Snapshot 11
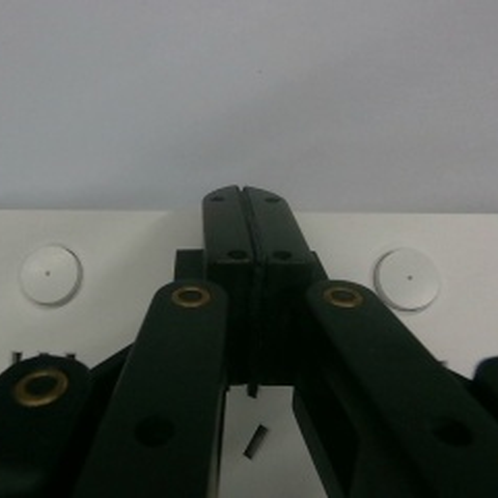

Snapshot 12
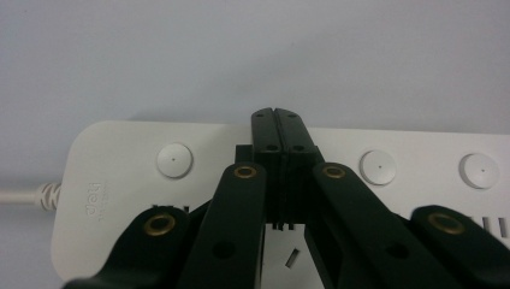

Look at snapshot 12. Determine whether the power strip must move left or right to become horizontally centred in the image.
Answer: left
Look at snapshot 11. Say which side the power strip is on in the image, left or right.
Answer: left
